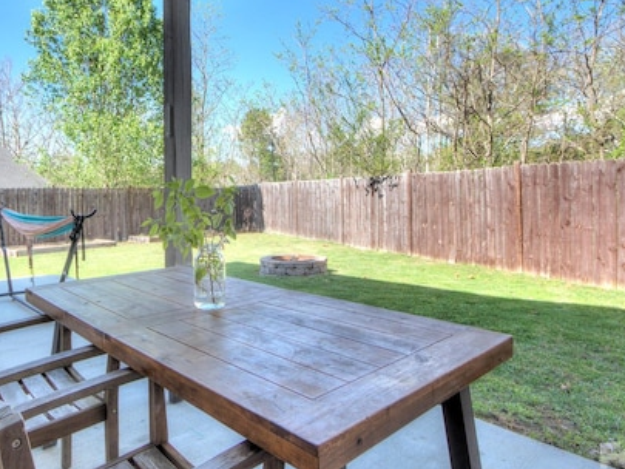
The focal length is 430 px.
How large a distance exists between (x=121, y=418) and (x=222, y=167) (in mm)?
6201

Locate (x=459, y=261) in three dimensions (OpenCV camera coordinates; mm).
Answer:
(1630, 285, 5166)

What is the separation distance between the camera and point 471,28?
17.9ft

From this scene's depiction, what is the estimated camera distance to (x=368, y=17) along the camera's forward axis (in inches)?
237

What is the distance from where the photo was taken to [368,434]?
726 millimetres

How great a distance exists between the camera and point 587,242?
415 cm

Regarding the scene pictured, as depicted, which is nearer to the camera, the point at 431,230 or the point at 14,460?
the point at 14,460

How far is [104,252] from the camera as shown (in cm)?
650

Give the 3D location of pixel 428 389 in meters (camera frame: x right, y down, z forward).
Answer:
(0.21, 0.28, 0.85)

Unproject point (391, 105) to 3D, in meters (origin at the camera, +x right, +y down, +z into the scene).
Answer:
(1.12, -1.89, 6.35)

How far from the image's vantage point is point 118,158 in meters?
8.89

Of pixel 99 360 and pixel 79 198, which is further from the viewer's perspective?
pixel 79 198

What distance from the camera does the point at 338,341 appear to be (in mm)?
1080

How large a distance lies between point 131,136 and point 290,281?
6516 mm

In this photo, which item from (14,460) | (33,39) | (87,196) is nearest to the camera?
(14,460)

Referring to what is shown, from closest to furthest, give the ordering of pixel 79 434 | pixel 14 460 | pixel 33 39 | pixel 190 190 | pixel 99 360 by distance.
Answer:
1. pixel 14 460
2. pixel 190 190
3. pixel 79 434
4. pixel 99 360
5. pixel 33 39

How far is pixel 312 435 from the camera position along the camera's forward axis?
659 millimetres

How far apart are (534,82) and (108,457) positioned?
5597 mm

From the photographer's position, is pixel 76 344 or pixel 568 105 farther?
pixel 568 105

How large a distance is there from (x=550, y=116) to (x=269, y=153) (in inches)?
203

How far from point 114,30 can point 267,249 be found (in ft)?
22.8

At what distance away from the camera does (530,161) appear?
18.2 ft

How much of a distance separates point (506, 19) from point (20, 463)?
19.8 feet
